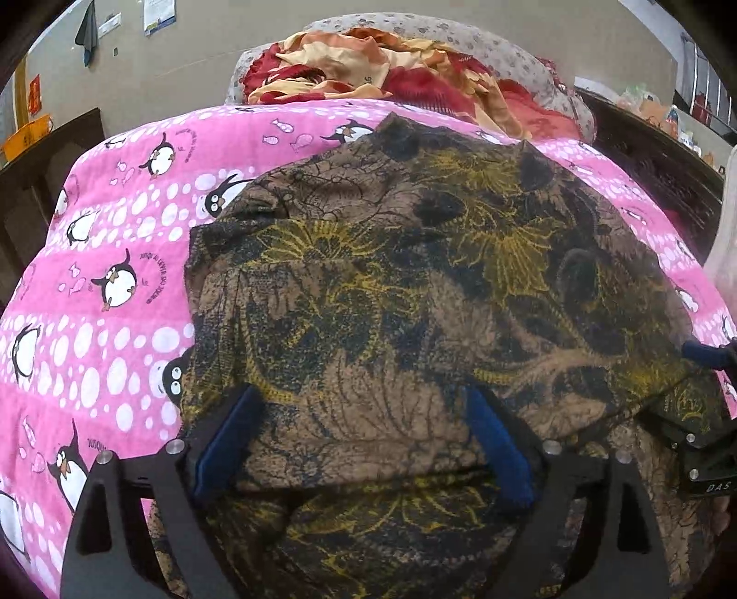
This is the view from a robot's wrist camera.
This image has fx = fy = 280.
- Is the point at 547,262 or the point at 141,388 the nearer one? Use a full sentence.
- Of the point at 547,262 and the point at 141,388, the shallower in depth is the point at 141,388.
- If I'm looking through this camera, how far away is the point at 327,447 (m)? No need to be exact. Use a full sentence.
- The z-distance from the camera to the point at 327,447 is 0.09 meters.
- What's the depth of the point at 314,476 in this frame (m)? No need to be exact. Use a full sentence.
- The distance between the lens and the point at 314,476 is 0.08 meters.
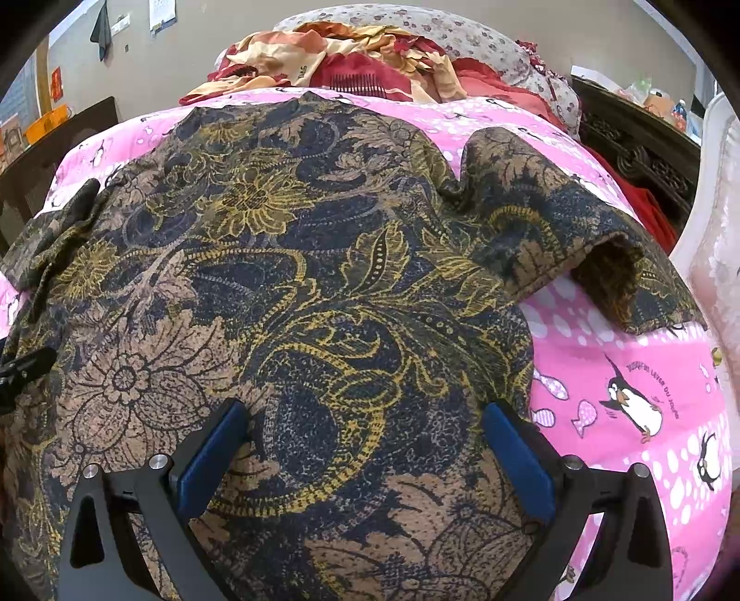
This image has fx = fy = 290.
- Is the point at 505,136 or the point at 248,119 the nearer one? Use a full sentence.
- Of the point at 505,136 and the point at 248,119, the shallower in depth is the point at 505,136.
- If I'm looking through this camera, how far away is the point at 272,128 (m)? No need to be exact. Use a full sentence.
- The z-distance from the camera to the point at 272,128 is 0.21 meters.
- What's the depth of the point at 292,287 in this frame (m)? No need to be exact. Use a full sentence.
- The distance between the lens and the point at 292,287 is 0.14 meters.
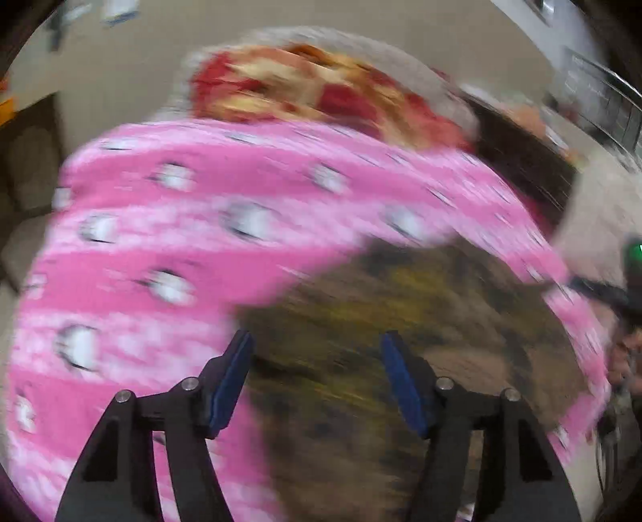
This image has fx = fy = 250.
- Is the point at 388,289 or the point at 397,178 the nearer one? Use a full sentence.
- Of the point at 388,289 and the point at 397,178, the shallower in depth is the point at 388,289.
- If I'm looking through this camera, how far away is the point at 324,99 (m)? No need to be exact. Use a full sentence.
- The z-distance from the camera to the point at 324,99 is 0.61 meters.
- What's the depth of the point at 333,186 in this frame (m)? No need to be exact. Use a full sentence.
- The distance between the lens and the point at 333,186 is 0.29 meters.
